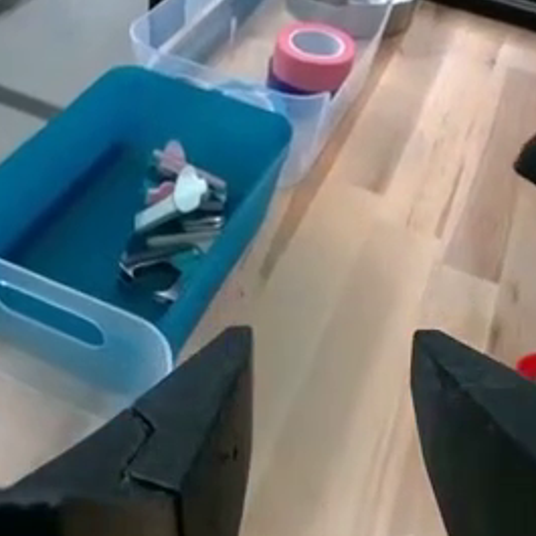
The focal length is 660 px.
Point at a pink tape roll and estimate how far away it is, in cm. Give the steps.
Pixel: (310, 67)
Endpoints: (275, 45), (348, 69)
Size in pixels = √((348 - 275)² + (69 - 45)²) = 77 px
Actual size ≈ 5.8 cm
Distance = focal length × actual size / size in pixels = 660 × 5.8 / 77 = 49.7 cm
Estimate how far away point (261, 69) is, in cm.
56.4
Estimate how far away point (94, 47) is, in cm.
218.4
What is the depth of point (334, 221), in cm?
45.8
